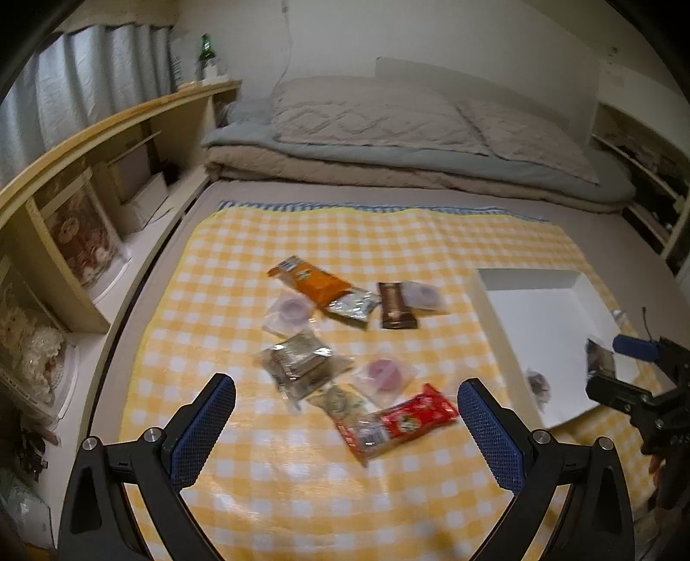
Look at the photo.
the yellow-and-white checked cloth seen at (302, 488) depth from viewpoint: 25 centimetres
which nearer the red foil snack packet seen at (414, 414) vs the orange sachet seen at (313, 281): The red foil snack packet
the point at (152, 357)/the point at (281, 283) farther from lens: The point at (281, 283)
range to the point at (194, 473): 6 centimetres
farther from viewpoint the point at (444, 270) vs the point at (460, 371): The point at (444, 270)
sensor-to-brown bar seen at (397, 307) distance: 43 centimetres
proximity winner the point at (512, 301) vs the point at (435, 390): The point at (435, 390)
